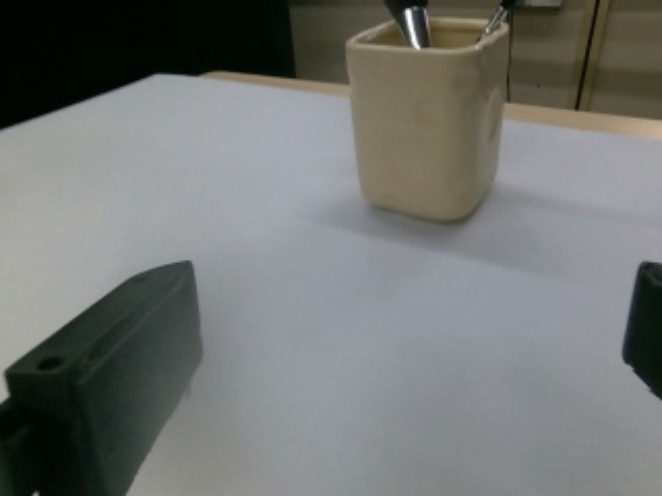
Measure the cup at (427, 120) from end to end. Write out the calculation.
Physical span ~ 10.1 cm
Opposite edges: (427, 48), (427, 218)
Apparent span = 218 - 48 = 170 px
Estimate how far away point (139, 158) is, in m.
0.417
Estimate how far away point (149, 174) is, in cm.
38.8
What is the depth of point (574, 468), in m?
0.162
